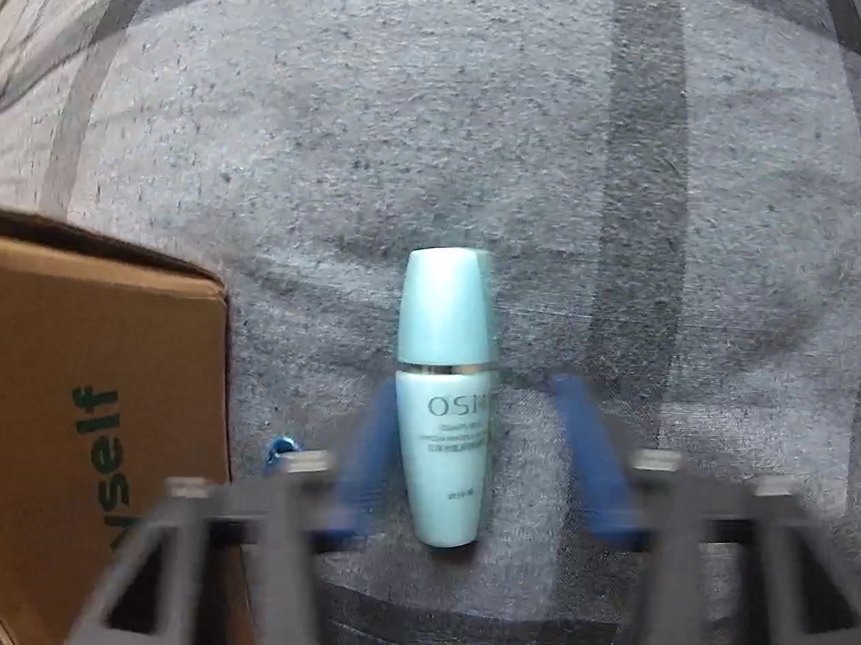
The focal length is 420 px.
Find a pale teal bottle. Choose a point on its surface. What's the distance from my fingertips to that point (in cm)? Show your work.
Where the fingertips would meet: at (486, 387), depth ≈ 12.9 cm
Pale teal bottle: at (447, 348), depth ≈ 10.4 cm
Ahead = object depth - fingertip depth = 10.4 - 12.9 = -2.5 cm
Right of the fingertips ≈ -1.0 cm
Down from the fingertips ≈ -1.7 cm
Straight-line distance = √(ahead² + right² + down²) = √((-2.5)² + (-1.0)² + (-1.7)²) = 3.2 cm
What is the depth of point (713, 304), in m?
0.115
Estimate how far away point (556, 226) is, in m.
0.121
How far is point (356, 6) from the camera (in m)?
0.134
